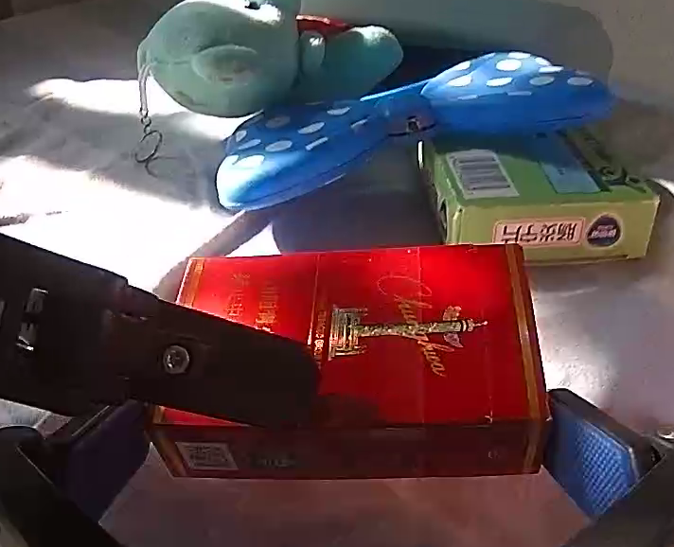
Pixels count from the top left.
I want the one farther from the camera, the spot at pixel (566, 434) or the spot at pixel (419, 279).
The spot at pixel (419, 279) lies farther out.
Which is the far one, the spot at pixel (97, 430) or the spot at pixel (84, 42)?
The spot at pixel (84, 42).
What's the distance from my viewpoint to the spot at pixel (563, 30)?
It's 31.5 cm away.
